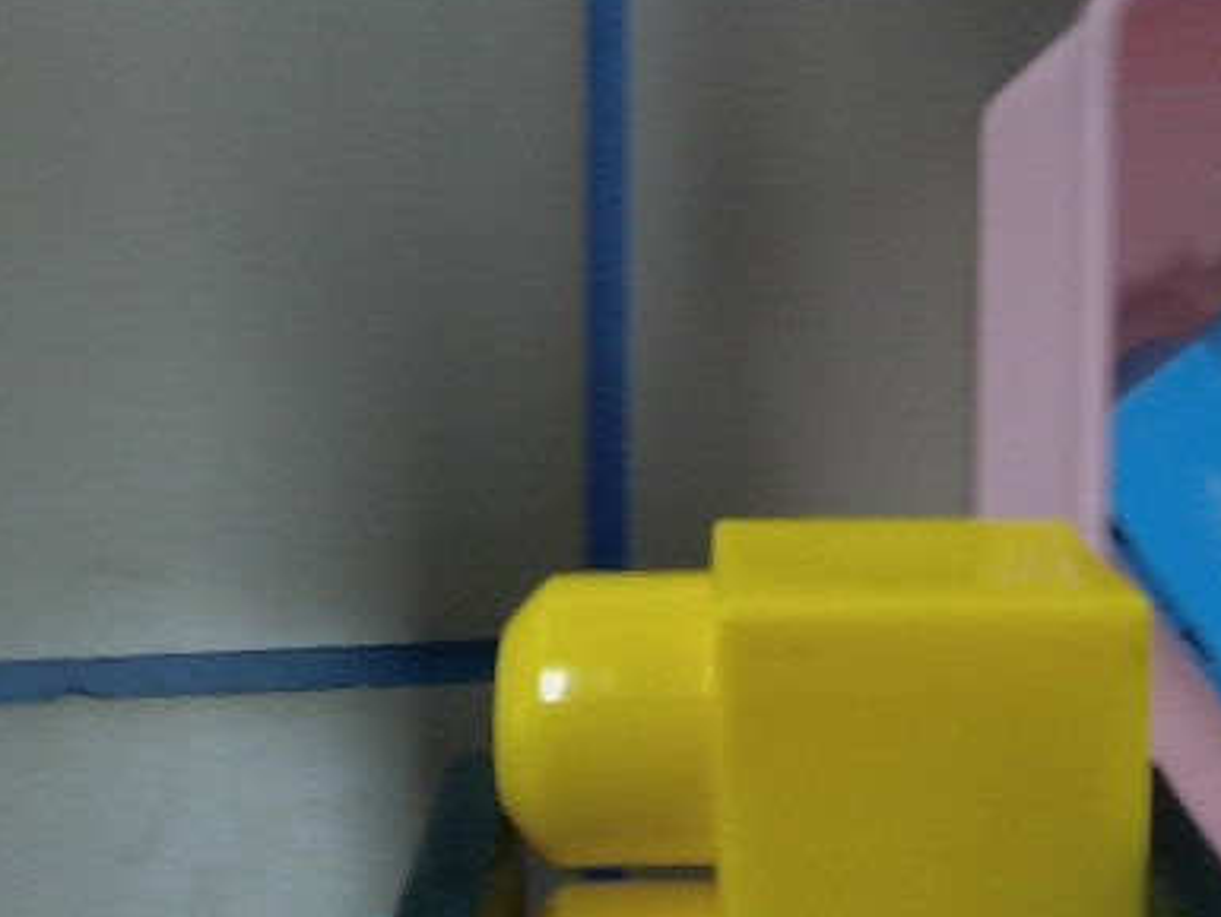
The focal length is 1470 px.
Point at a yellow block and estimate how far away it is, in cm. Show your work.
Pixel: (876, 721)
Opposite edges: (502, 783), (1146, 783)
Apparent size = 1146 - 502 = 644 px
Real size: about 5.8 cm
Depth = focal length * real size / apparent size = 1470 * 5.8 / 644 = 13.2 cm
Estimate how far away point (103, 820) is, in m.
0.329
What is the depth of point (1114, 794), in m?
0.127
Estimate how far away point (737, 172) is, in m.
0.333
